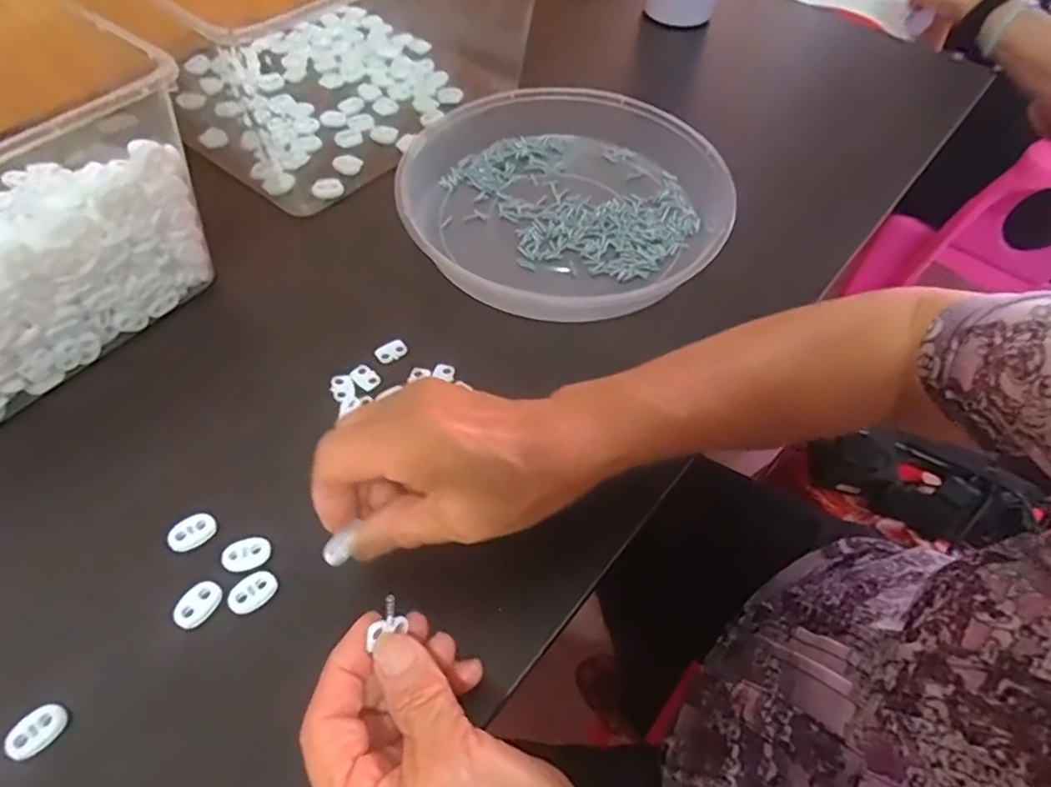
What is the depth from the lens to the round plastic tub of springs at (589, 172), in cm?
47.2
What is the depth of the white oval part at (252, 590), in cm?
31.1
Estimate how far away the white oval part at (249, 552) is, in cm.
32.0
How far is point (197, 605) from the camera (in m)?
0.303
